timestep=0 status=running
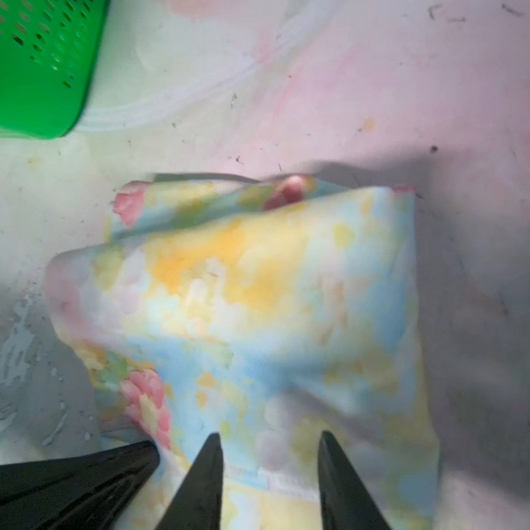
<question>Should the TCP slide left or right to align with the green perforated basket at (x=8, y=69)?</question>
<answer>left</answer>
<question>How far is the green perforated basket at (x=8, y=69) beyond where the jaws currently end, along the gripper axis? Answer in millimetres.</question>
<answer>171 millimetres</answer>
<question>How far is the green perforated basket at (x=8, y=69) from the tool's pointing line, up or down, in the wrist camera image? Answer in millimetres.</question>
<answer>up by 113 millimetres</answer>
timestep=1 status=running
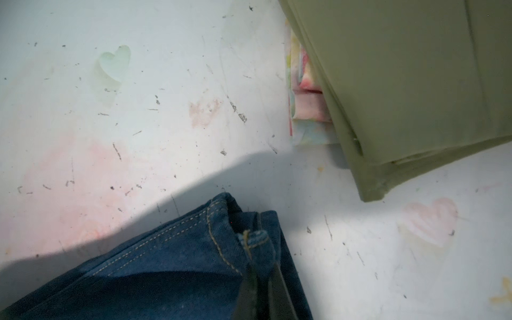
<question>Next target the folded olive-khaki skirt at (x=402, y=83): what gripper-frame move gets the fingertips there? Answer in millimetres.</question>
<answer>right by 78 millimetres, then up by 82 millimetres, then forward by 44 millimetres</answer>
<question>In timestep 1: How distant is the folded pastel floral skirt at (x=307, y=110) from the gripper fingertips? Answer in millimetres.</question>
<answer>103 millimetres</answer>
